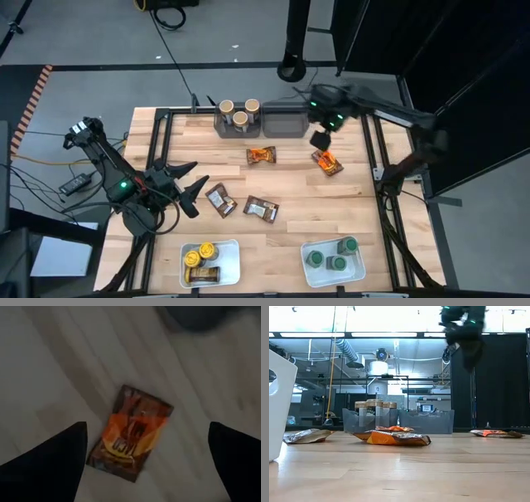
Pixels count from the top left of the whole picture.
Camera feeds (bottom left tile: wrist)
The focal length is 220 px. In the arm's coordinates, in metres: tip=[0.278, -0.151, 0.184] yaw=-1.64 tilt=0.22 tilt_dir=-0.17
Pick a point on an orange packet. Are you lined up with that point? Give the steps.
Orange packet: at (130, 434)
Spot straight below the gripper: (135, 388)
Offset right in the image ≈ -0.007 m
Offset up in the image ≈ -0.063 m
Image right, in the arm's axes = (cos(yaw), sin(yaw)) = (cos(-1.64), sin(-1.64)) = (-0.069, -0.998)
Image up, in the arm's axes = (-sin(yaw), cos(yaw)) = (0.998, -0.069)
Move = offset right · image right + offset up · image up = -0.007 · (-0.069, -0.998) + (-0.063) · (0.998, -0.069) = (-0.062, 0.011) m
Goal = tip + move = (0.278, -0.151) + (-0.062, 0.011) = (0.216, -0.140) m
Length of the move = √((-0.062)² + 0.011²) = 0.063 m
Lined up (within 0.02 m)? 0.063 ≥ 0.02, so no
